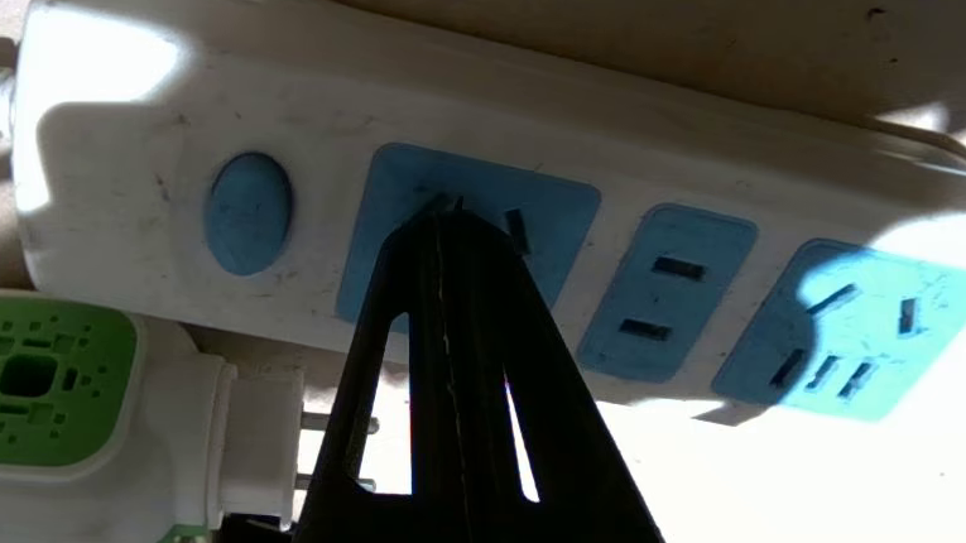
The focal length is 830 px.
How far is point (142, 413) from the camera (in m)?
0.136
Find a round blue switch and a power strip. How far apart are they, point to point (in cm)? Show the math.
Round blue switch: pixel (246, 206), depth ≈ 12.5 cm
Power strip: pixel (784, 259), depth ≈ 12.7 cm
Gap in the image plane ≈ 8.3 cm
Depth gap = 12.7 - 12.5 = 0.2 cm
Straight-line distance = sqrt(gap in the image plane^2 + depth gap^2) = sqrt(8.3^2 + 0.2^2) = 8.3 cm
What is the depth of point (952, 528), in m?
0.207
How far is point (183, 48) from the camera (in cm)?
11.3
